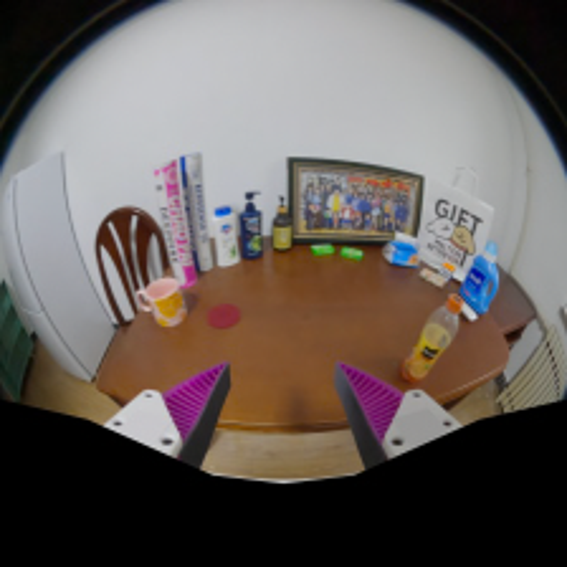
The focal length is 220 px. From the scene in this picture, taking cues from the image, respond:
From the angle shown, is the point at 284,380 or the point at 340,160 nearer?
the point at 284,380

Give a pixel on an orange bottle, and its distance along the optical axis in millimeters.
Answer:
(436, 340), 307 millimeters

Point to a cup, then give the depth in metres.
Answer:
(168,302), 0.473 metres

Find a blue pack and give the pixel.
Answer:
(479, 282)

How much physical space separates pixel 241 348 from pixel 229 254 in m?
0.367

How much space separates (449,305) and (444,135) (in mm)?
956

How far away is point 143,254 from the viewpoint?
2.710ft

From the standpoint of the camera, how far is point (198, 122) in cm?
65.0

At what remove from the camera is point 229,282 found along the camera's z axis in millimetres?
684

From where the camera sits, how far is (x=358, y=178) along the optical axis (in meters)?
0.794

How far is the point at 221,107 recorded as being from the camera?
62.1cm

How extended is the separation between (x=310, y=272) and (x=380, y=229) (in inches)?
16.76

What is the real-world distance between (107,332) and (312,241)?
65.55 inches

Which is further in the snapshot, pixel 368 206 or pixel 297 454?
pixel 297 454

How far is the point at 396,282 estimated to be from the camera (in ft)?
2.238

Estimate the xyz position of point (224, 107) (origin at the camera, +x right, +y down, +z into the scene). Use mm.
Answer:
(-234, -673, 622)

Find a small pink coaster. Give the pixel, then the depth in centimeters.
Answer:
(224, 317), 55.2 centimeters

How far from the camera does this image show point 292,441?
1074 millimetres

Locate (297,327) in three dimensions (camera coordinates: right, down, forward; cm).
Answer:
(3.0, 11.0, 52.6)

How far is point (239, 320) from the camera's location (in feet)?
1.793

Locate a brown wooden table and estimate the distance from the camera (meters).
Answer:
(305,325), 0.534 meters

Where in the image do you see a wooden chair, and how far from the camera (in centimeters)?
(130, 254), 80.7 centimeters

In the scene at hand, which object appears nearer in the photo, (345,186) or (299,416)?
(299,416)
